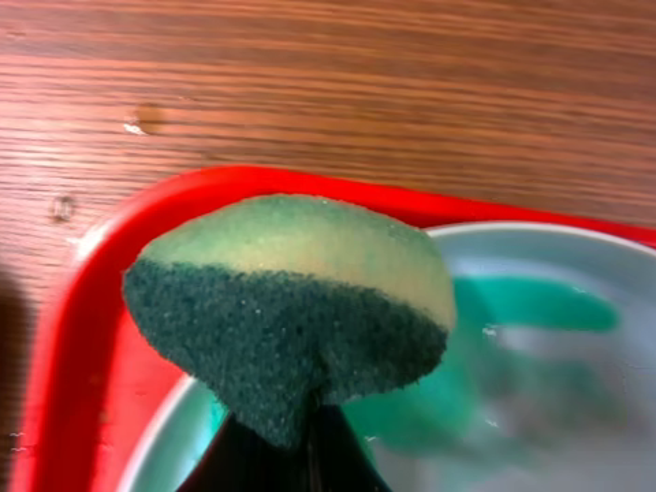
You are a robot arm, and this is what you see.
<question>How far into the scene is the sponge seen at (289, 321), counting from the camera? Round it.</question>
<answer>7 centimetres</answer>
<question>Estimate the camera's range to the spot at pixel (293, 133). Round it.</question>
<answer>13 centimetres</answer>
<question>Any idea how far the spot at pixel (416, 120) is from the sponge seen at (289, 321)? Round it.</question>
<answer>8 centimetres</answer>
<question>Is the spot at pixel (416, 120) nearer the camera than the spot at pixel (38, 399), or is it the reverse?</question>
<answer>The spot at pixel (38, 399)</answer>
